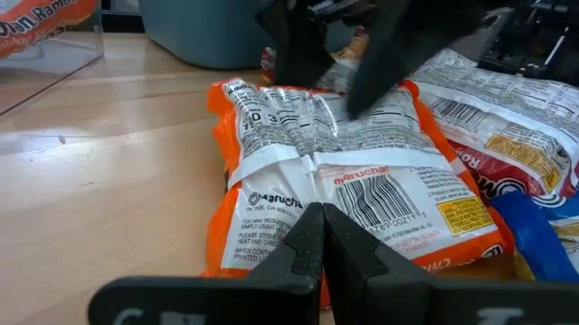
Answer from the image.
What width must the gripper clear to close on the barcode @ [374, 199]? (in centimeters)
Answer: 2.1 cm
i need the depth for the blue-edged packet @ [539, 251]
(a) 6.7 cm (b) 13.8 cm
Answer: b
